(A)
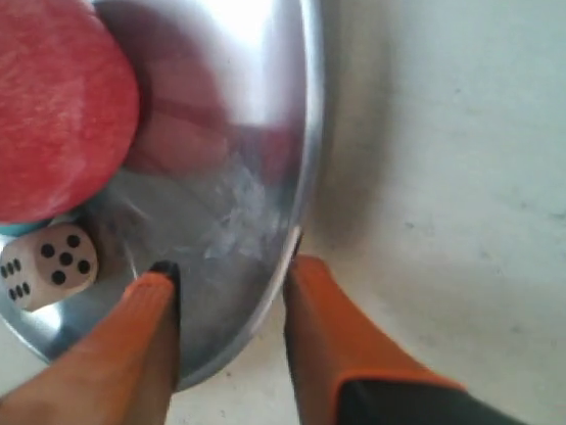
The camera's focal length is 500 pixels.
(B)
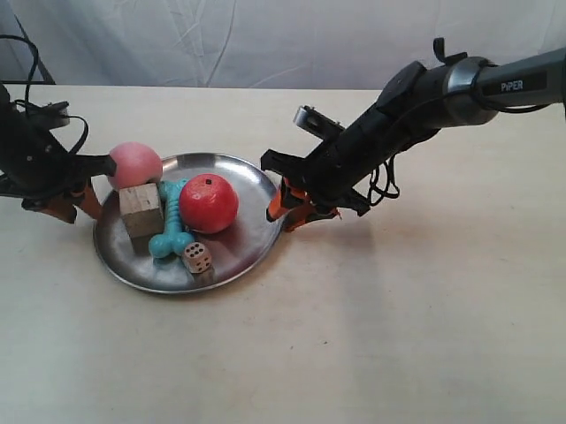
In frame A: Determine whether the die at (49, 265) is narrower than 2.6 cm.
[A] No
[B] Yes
[A]
